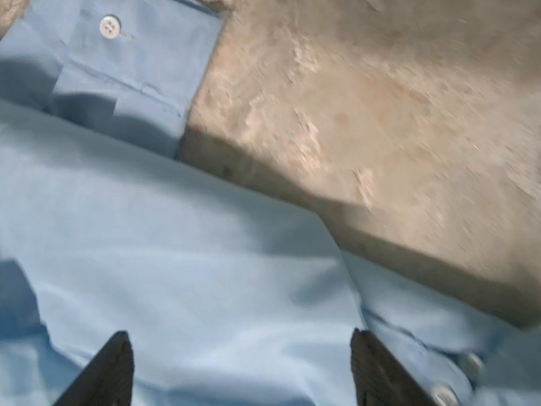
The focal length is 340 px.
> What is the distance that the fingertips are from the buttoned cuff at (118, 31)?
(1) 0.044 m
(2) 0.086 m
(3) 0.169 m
(3)
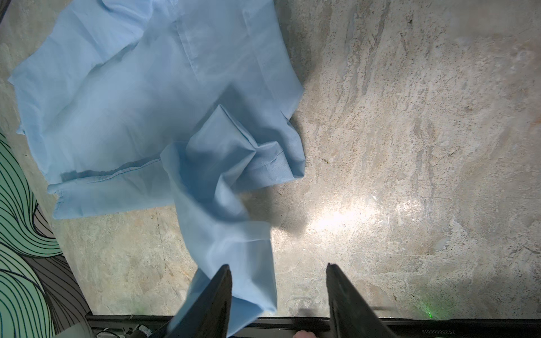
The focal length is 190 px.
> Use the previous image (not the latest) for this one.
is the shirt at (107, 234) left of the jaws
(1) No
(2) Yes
(2)
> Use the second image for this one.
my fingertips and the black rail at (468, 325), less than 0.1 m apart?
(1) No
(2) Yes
(1)
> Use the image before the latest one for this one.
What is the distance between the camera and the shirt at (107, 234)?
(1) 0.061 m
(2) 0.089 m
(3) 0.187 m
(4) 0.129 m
(3)
